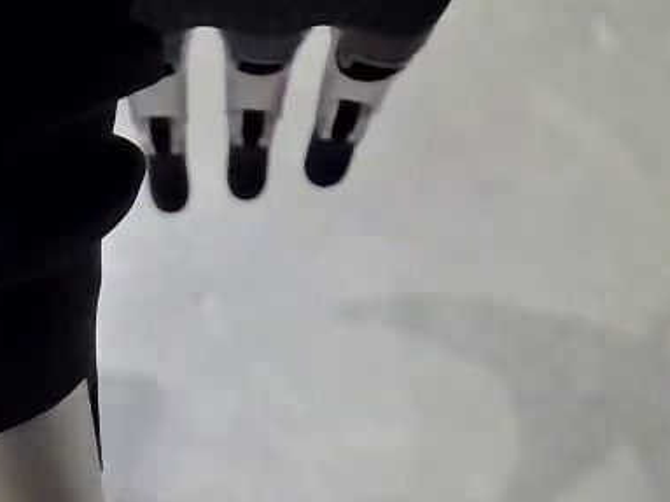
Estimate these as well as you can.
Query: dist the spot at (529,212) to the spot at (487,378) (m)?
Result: 0.096 m
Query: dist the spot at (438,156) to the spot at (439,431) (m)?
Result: 0.149 m
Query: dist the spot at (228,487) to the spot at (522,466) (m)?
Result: 0.153 m
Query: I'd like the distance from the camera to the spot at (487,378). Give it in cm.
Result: 29.1 cm
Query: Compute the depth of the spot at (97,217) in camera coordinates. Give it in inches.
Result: 2.3 in
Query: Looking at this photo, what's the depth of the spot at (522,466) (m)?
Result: 0.286 m
